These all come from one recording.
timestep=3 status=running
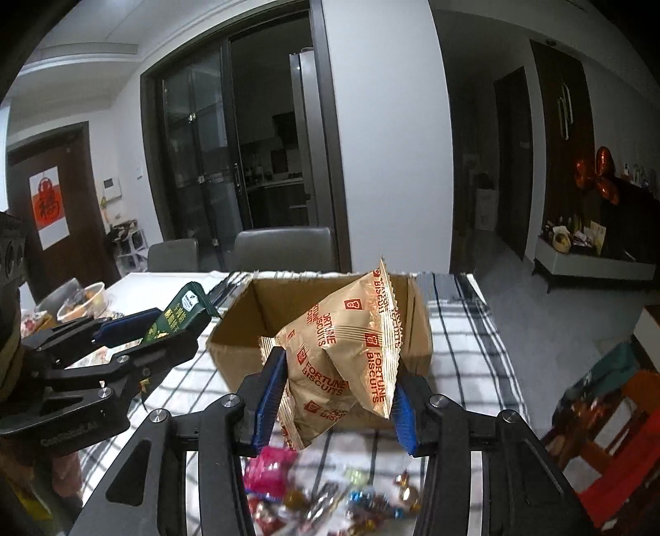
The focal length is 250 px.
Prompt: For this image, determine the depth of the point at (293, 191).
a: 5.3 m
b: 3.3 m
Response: b

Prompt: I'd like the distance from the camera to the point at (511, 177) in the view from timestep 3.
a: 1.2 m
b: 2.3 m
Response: b

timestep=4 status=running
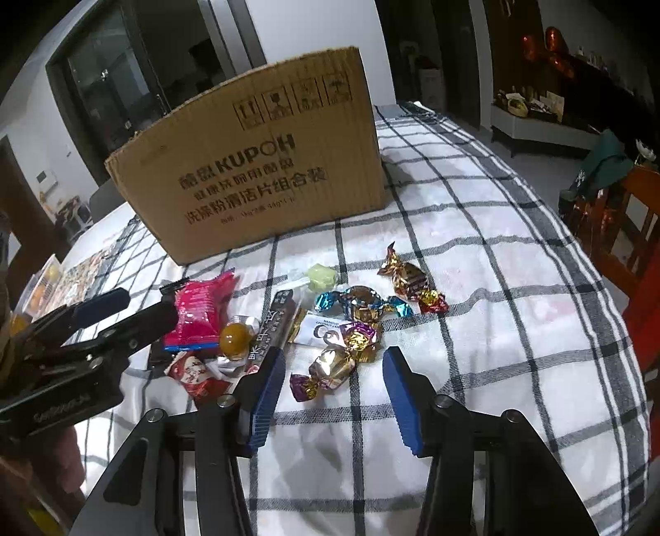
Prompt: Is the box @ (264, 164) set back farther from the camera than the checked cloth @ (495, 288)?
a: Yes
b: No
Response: a

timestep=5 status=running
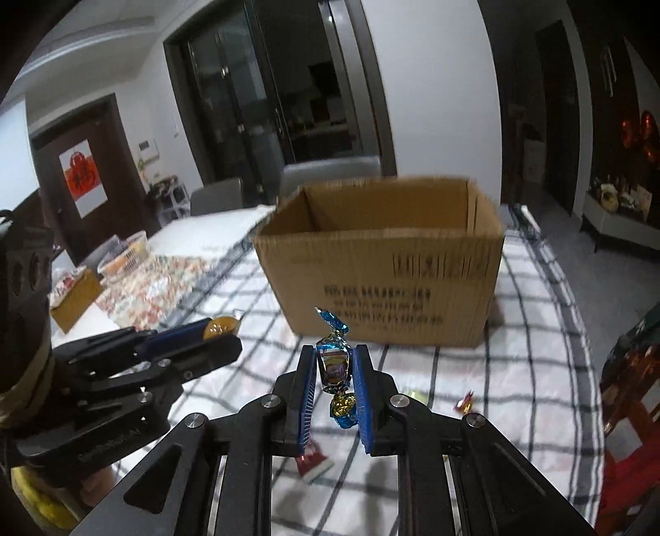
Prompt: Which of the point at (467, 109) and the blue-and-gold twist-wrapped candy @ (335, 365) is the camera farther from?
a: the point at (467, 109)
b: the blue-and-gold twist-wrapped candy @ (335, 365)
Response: a

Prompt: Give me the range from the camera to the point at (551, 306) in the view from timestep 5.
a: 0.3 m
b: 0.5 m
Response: a

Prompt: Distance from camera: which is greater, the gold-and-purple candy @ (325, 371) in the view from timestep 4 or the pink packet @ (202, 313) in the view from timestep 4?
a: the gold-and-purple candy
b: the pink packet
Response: b

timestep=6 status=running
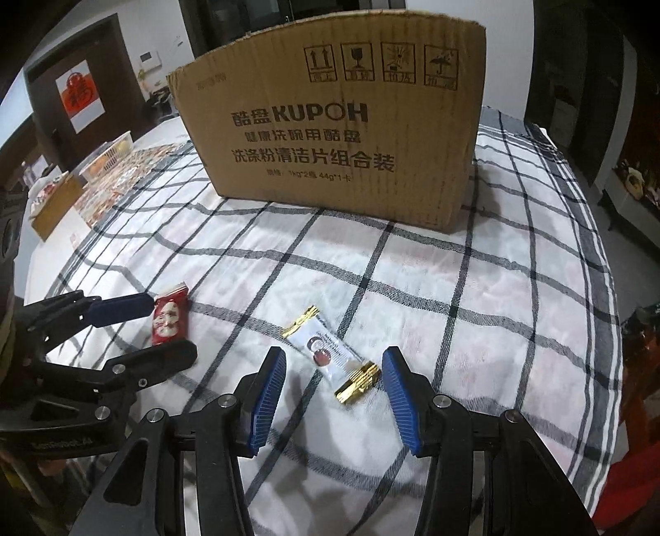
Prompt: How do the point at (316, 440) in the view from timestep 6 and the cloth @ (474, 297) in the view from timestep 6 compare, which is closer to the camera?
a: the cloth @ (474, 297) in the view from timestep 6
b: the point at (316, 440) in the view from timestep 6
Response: b

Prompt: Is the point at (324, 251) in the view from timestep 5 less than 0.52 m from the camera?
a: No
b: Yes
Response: b

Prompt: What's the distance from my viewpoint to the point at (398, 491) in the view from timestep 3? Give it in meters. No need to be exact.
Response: 0.2 m

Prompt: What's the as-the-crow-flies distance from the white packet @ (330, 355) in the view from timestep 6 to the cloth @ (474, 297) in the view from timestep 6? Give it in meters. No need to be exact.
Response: 0.1 m

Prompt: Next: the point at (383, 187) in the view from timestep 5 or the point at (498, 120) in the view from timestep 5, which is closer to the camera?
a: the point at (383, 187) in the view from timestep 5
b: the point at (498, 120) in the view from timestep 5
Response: a

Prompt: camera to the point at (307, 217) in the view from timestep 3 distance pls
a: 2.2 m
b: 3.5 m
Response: b

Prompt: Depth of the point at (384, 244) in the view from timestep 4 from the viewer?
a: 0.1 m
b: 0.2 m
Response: b

